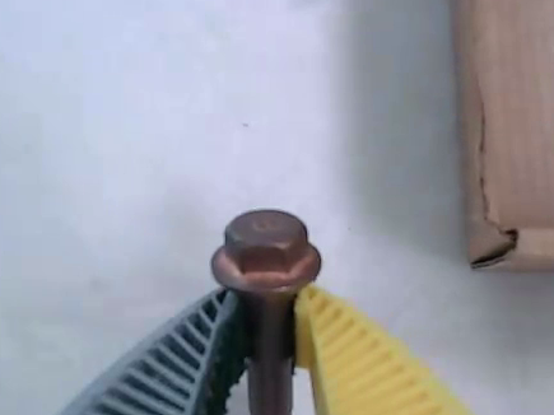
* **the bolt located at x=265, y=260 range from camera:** 12.1 centimetres.
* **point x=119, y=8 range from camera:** 21.7 centimetres.
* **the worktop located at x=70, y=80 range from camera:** 21.0 centimetres.
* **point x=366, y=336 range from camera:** 10.9 centimetres.
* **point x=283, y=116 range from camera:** 19.2 centimetres.
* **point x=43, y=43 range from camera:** 21.6 centimetres.
